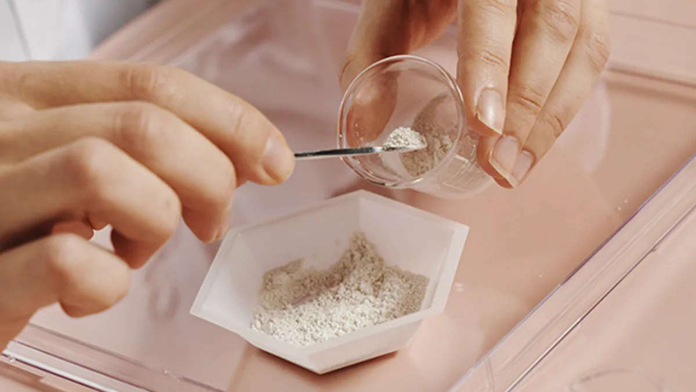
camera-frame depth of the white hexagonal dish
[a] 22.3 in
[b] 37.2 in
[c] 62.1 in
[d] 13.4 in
d
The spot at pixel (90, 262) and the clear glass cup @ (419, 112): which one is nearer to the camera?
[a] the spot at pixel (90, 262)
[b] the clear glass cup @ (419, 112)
a
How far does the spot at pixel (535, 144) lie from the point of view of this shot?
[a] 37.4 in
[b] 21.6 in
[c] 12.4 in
c
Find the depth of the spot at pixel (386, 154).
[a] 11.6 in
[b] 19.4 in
a
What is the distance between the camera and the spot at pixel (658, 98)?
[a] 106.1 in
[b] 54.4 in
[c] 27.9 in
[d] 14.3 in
d
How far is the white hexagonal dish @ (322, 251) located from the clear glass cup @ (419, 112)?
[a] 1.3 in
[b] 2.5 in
b
